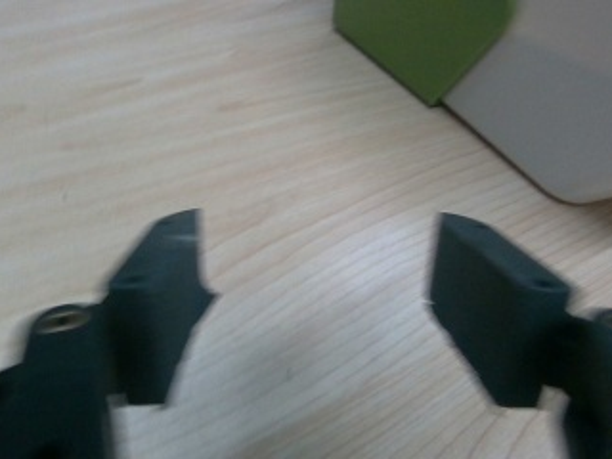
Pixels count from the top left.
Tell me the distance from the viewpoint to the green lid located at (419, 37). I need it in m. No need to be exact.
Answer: It's about 0.25m away.
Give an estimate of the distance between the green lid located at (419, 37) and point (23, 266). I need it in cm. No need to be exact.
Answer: Just about 24cm.
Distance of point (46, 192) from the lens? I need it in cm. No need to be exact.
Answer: It's roughly 20cm from the lens.
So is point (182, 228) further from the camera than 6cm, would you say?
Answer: Yes.
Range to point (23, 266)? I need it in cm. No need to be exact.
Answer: I'd estimate 17cm.
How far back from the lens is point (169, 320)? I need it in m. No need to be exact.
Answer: That's 0.08m.
